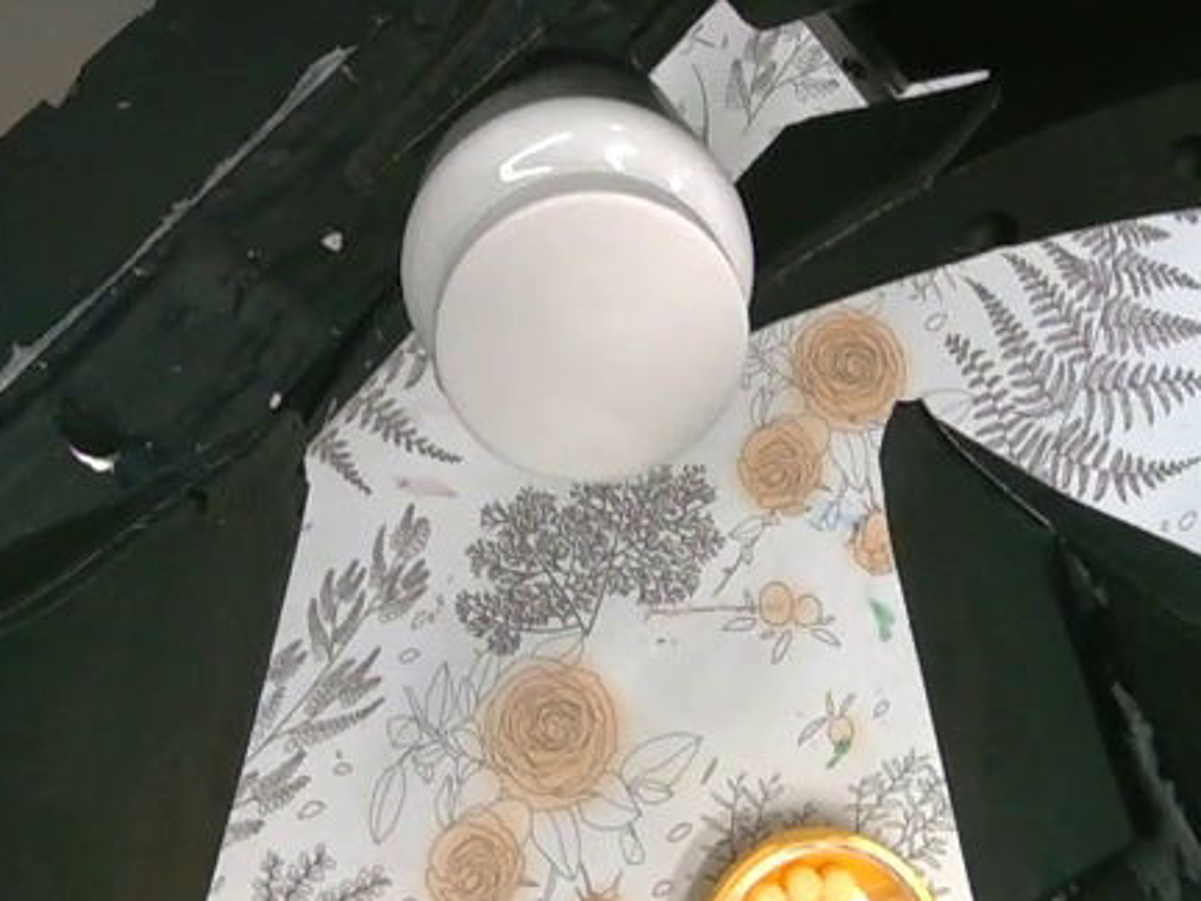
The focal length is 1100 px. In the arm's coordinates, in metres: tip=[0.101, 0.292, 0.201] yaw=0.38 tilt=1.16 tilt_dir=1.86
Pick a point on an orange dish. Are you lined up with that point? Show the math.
Orange dish: at (821, 891)
Where the gripper would land if it went straight down: (594, 439)
Offset right in the picture ~ 0.100 m
Offset up in the picture ~ -0.099 m
Picture right, in the arm's axes = (cos(yaw), sin(yaw)) = (cos(0.38), sin(0.38)) = (0.929, 0.371)
Picture up, in the arm's axes = (-sin(yaw), cos(yaw)) = (-0.371, 0.929)
Move = offset right * picture right + offset up * picture up = 0.100 * (0.929, 0.371) + (-0.099) * (-0.371, 0.929) = (0.130, -0.055) m
New position = tip + move = (0.101, 0.292) + (0.130, -0.055) = (0.231, 0.237) m
Length of the move = sqrt(0.130**2 + (-0.055)**2) = 0.141 m
Lined up (within 0.02 m)? 0.141 >= 0.02, so no
